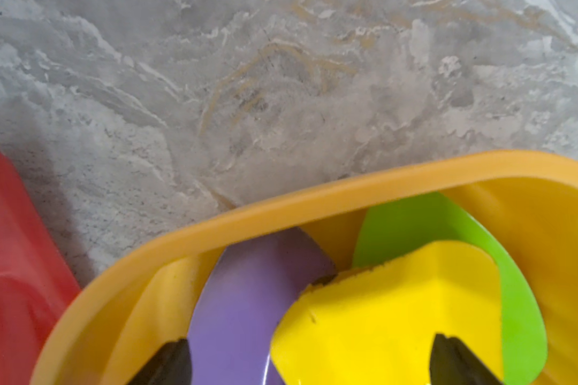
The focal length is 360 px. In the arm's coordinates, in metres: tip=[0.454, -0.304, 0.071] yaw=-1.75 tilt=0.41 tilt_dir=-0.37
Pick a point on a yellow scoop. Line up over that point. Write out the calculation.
Yellow scoop: at (354, 338)
Where the gripper would land: (307, 327)
Offset right in the image ≈ 0.014 m
Offset up in the image ≈ -0.004 m
Image right, in the arm's axes = (cos(yaw), sin(yaw)) = (cos(-1.75), sin(-1.75)) = (-0.178, -0.984)
Image up, in the arm's axes = (-sin(yaw), cos(yaw)) = (0.984, -0.178)
Move = offset right × image right + offset up × image up = 0.014 × (-0.178, -0.984) + (-0.004) × (0.984, -0.178) = (-0.006, -0.013) m
Goal = tip + move = (0.454, -0.304) + (-0.006, -0.013) = (0.448, -0.317) m
Length of the move = √((-0.006)² + (-0.013)²) = 0.014 m
Lined up already (within 0.02 m)? 0.014 < 0.02, so yes
